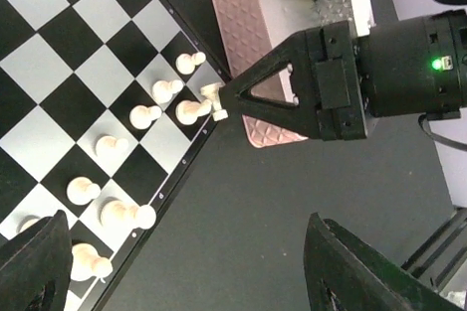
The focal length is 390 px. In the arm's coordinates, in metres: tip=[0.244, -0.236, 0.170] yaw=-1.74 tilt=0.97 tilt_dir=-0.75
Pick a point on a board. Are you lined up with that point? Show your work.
Board: at (20, 34)
Spot straight below the gripper: (16, 232)
Gap right in the image ~ -0.015 m
Gap up in the image ~ 0.110 m
Image right, in the arm's axes = (cos(yaw), sin(yaw)) = (cos(-1.74), sin(-1.74)) = (-0.168, -0.986)
Image up, in the arm's axes = (-sin(yaw), cos(yaw)) = (0.986, -0.168)
Move = gap right * image right + gap up * image up = -0.015 * (-0.168, -0.986) + 0.110 * (0.986, -0.168) = (0.111, -0.004) m
New position = tip + move = (0.244, -0.236) + (0.111, -0.004) = (0.355, -0.240) m
Distance to move = sqrt(0.111**2 + (-0.004)**2) = 0.111 m
Lined up (within 0.02 m)? 0.111 >= 0.02, so no
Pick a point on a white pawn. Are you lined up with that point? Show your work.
White pawn: at (82, 190)
Spot straight below the gripper: (16, 232)
Gap right in the image ~ 0.029 m
Gap up in the image ~ 0.023 m
Image right, in the arm's axes = (cos(yaw), sin(yaw)) = (cos(-1.74), sin(-1.74)) = (-0.168, -0.986)
Image up, in the arm's axes = (-sin(yaw), cos(yaw)) = (0.986, -0.168)
Move = gap right * image right + gap up * image up = 0.029 * (-0.168, -0.986) + 0.023 * (0.986, -0.168) = (0.018, -0.032) m
New position = tip + move = (0.244, -0.236) + (0.018, -0.032) = (0.262, -0.268) m
Distance to move = sqrt(0.018**2 + (-0.032)**2) = 0.037 m
Lined up (within 0.02 m)? 0.037 >= 0.02, so no
